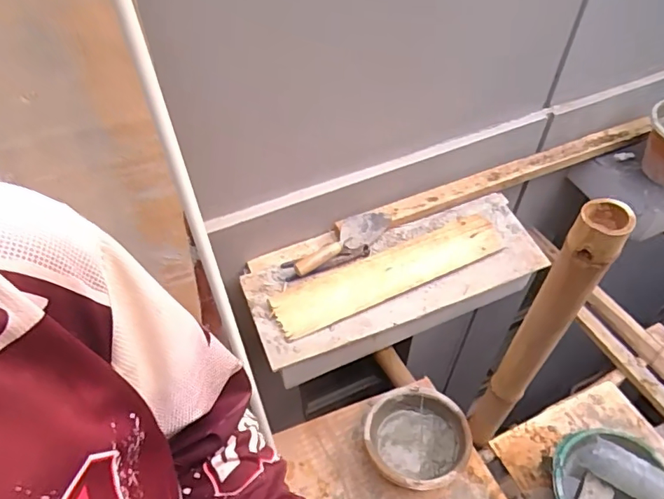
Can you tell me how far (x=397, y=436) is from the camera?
1305mm

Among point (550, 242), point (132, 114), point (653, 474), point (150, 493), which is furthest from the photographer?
point (550, 242)

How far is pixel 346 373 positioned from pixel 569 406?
1150 mm

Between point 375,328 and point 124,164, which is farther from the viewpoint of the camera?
point 375,328

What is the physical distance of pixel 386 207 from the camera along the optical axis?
126.8 centimetres

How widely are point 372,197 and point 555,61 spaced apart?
56.9 cm

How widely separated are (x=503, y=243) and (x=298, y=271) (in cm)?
51.8

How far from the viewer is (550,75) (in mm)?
1280

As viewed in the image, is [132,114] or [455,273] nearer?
[132,114]

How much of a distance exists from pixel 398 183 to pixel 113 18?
0.801m

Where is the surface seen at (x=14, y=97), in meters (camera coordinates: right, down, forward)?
(-0.410, -0.196, 0.646)

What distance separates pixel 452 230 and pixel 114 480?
1092 mm

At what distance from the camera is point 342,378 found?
2370 millimetres

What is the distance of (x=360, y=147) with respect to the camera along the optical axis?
1218 mm

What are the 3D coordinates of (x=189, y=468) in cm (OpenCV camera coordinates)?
(-10.9, 16.8, 38.4)

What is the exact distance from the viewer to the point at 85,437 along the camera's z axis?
23.3cm

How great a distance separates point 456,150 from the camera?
1.277 metres

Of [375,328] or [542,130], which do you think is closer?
[375,328]

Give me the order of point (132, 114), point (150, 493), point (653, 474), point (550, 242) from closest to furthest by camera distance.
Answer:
point (150, 493)
point (132, 114)
point (653, 474)
point (550, 242)

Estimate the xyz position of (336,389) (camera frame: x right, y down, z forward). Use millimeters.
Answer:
(22, 660, 2365)

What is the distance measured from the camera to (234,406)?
0.399 meters

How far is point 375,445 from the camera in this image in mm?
1249

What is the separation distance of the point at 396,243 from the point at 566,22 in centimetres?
65.0
